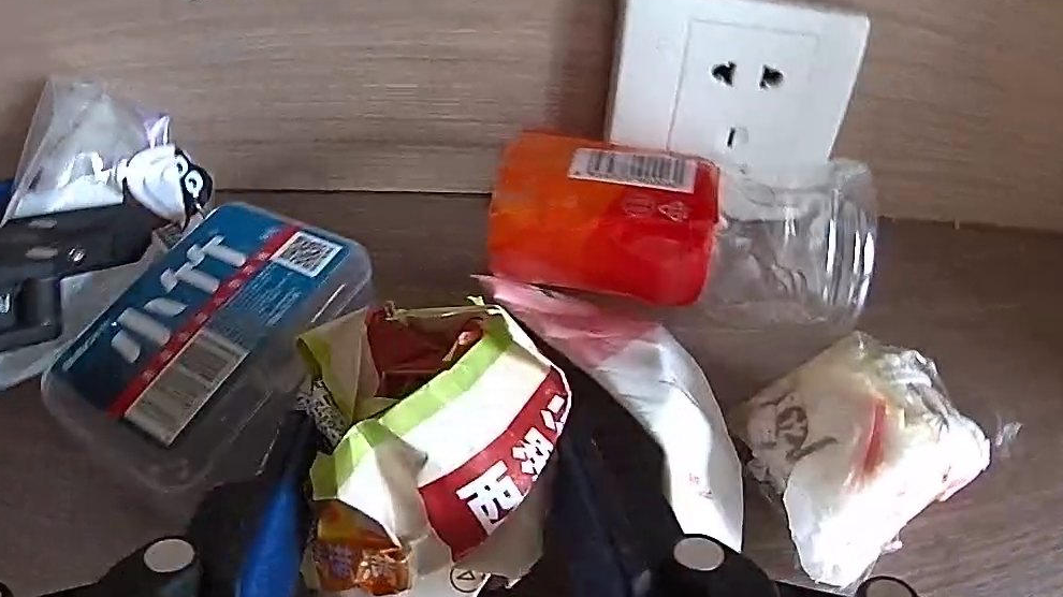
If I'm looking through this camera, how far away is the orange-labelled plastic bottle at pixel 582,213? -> 16 centimeters.
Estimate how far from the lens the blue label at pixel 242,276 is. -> 17 centimeters.
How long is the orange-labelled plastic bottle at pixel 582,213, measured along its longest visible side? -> 6 centimeters.
